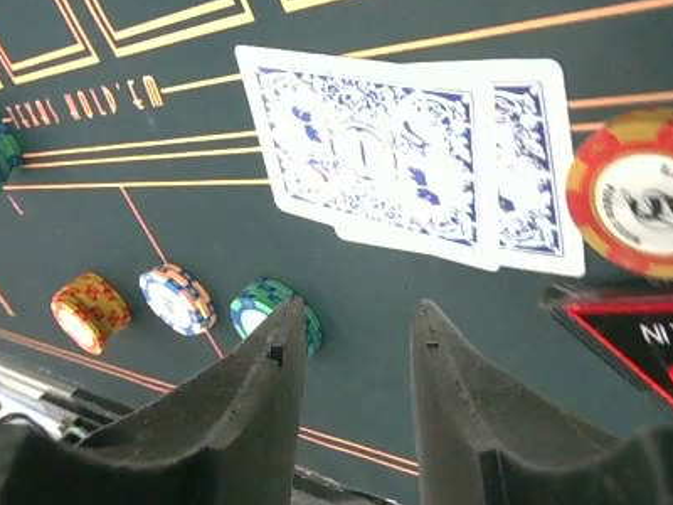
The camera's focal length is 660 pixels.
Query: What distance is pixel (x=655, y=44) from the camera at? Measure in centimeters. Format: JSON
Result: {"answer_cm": 13.3}
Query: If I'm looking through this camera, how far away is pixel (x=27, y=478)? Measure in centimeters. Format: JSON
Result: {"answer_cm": 3.7}
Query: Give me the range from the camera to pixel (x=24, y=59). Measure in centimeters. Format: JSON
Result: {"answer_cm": 29.2}
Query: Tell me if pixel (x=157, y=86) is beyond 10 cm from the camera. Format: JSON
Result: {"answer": true}
